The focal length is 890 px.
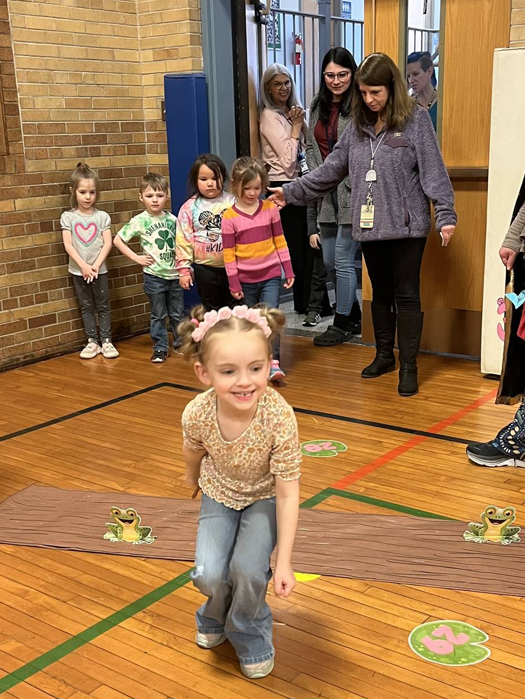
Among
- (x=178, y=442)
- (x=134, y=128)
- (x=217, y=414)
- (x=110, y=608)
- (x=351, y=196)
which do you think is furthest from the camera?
(x=134, y=128)

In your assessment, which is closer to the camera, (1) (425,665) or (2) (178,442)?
(1) (425,665)

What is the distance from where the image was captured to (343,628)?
93.2 inches

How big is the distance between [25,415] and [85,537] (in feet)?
5.21

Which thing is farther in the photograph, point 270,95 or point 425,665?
point 270,95

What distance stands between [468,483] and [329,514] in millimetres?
617

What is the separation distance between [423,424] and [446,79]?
80.3 inches

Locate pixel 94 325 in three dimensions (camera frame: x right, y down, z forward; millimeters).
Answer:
(-1079, -151, 5728)

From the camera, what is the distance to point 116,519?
293 centimetres

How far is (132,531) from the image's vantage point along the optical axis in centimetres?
293

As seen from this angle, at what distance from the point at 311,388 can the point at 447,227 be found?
1.07 meters

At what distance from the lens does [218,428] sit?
2.10m

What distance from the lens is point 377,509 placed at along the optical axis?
3.10m

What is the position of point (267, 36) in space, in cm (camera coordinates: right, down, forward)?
(4, -249, 727)

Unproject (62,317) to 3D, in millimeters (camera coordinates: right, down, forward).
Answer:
(-1278, -201, 5714)

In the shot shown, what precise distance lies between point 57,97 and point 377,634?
13.9 ft

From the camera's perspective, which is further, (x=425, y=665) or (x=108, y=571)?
(x=108, y=571)

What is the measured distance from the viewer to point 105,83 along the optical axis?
19.2 feet

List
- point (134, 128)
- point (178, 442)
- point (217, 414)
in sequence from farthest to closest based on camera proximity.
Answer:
point (134, 128), point (178, 442), point (217, 414)

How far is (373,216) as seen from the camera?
4427 millimetres

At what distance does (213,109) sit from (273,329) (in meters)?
4.21

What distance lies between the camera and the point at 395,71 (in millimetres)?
4269

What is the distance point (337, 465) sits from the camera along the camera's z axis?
3.54 m
